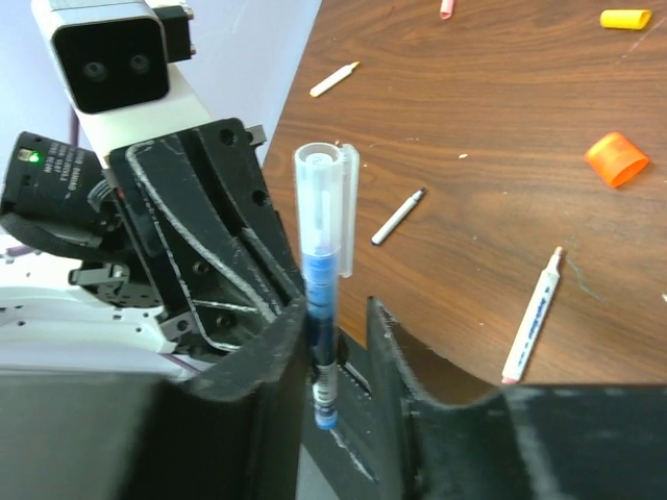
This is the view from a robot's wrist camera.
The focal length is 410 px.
Input: If a robot told to pick up whichever of the orange cap at column 617, row 160 or the pink cap at column 443, row 16 is on the left grabbed the wrong one, which did it grab?
Output: the orange cap
Input: If I exchange the positions of the orange cap at column 617, row 160 and the pink cap at column 443, row 16, which way does the pink cap at column 443, row 16 travel in this photo, right or left?
Output: right
Input: With y measured downward from the top of the image, whose center has the lower y number, the pink cap at column 443, row 16 or the orange cap at column 617, row 160?
Output: the pink cap
Input: If the yellow cap at column 615, row 18 were knocked straight sideways toward the closer of the photo's left and right edges, which edge would it head for, left or right?
Output: right
Input: If the goal is to get the yellow cap at column 615, row 18 nearer the photo's vertical midline, should I tap its right or left side?
Output: right
